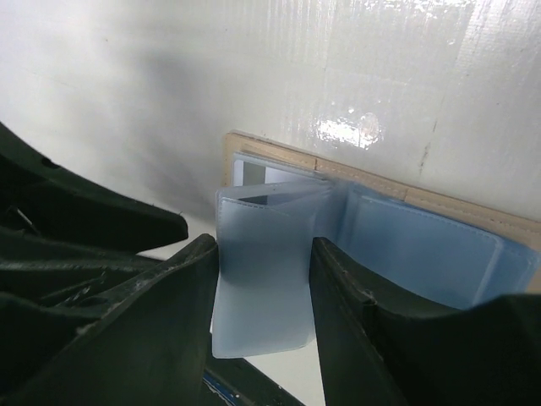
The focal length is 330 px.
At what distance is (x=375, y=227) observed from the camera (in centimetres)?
14.5

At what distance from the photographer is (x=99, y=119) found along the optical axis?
0.27 meters

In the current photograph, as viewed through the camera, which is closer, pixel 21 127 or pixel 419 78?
pixel 419 78

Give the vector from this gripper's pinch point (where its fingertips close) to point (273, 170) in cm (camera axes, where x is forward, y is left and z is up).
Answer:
(1.6, -0.5, 3.4)

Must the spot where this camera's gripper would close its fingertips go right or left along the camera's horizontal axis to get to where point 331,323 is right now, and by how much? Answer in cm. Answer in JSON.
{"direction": "right", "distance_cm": 2.1}

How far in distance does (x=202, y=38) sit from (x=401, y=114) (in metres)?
0.11

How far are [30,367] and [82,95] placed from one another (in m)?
0.28

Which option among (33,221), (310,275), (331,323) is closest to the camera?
(331,323)

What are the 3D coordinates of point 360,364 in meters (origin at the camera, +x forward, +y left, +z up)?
(0.068, -0.019, -0.034)

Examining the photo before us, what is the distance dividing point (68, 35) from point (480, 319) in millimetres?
312

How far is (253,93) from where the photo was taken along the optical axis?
0.545 feet

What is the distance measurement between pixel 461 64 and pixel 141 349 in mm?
125

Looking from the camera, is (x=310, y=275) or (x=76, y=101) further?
(x=76, y=101)

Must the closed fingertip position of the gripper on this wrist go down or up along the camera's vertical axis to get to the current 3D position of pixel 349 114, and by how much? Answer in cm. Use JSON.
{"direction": "up", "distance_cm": 5.5}

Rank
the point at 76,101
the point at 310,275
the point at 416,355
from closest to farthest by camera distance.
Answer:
1. the point at 416,355
2. the point at 310,275
3. the point at 76,101

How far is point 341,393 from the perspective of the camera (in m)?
0.09

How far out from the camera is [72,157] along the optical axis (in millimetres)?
322

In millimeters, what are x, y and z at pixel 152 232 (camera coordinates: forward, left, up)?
(191, 67, -18)

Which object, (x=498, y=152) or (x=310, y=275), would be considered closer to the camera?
(x=498, y=152)

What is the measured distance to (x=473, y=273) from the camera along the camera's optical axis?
0.13 metres

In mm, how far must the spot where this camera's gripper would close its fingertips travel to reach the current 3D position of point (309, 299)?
37

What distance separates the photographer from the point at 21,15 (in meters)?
0.29

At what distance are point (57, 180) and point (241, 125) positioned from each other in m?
0.10

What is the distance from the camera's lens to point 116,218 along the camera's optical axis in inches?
7.17

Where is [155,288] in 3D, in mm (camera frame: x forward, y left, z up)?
(80, 27, -21)

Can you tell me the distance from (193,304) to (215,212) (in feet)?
0.39

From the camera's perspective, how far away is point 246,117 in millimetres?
174
